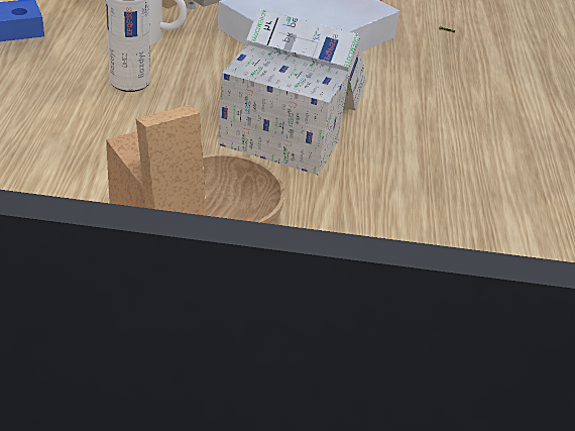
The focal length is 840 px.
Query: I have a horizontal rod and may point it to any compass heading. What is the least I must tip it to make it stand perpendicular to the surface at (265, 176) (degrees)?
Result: 9
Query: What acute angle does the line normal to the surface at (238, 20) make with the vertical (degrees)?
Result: 90
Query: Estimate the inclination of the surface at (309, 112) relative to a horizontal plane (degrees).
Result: 90
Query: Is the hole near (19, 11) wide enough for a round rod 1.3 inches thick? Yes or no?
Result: No
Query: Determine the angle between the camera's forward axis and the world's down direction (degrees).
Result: 50
